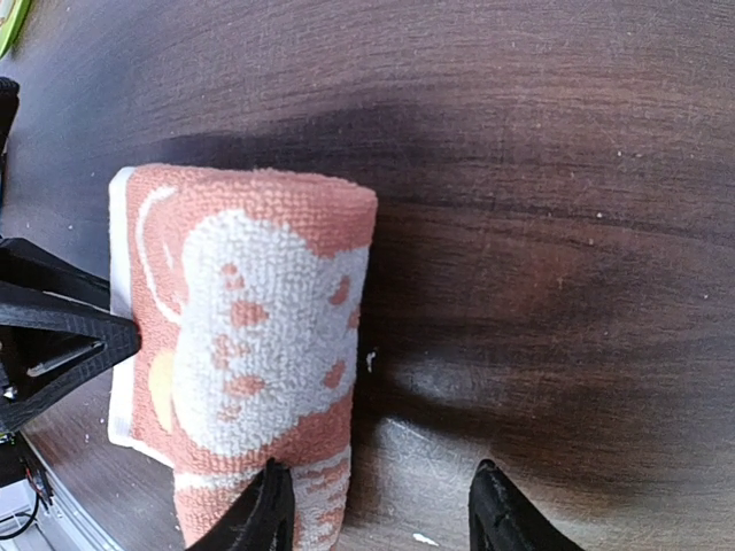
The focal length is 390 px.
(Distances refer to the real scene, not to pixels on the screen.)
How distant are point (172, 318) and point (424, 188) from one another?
97mm

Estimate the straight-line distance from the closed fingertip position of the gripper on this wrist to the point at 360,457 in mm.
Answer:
30

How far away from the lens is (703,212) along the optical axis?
0.072 meters

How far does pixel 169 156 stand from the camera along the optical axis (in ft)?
0.489

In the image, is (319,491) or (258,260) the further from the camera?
(319,491)

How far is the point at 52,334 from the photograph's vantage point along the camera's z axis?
13.3cm

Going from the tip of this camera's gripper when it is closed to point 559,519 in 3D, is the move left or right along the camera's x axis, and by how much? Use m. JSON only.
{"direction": "right", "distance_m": 0.055}

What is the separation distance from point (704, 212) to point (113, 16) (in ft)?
1.026

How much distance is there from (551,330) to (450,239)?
36mm

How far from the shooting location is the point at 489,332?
10.0 centimetres

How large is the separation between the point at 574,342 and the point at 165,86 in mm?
190

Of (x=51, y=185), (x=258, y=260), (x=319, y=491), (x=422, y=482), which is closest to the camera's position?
(x=258, y=260)

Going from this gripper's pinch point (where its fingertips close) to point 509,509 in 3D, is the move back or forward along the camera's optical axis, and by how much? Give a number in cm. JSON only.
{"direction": "back", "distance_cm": 2.6}

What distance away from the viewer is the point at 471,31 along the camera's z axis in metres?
0.093

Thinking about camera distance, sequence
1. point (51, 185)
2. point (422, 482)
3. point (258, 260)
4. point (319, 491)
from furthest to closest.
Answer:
1. point (51, 185)
2. point (422, 482)
3. point (319, 491)
4. point (258, 260)

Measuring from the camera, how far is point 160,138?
151 millimetres

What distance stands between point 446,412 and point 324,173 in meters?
0.080

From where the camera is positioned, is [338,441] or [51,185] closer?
[338,441]

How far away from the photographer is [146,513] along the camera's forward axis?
0.201m

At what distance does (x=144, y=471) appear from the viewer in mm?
190

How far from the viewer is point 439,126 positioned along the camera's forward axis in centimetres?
10.0

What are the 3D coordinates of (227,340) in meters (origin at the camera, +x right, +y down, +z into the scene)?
(-0.028, 0.013, 0.072)

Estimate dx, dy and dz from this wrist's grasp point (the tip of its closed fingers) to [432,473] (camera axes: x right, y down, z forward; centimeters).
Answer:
(1.7, 0.8, 1.8)

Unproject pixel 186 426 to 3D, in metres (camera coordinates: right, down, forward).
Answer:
(-0.042, 0.034, 0.076)

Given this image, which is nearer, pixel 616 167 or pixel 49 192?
pixel 616 167

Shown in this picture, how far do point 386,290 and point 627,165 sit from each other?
0.074 meters

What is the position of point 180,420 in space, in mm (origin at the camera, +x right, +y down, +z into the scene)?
(-44, 34, 77)
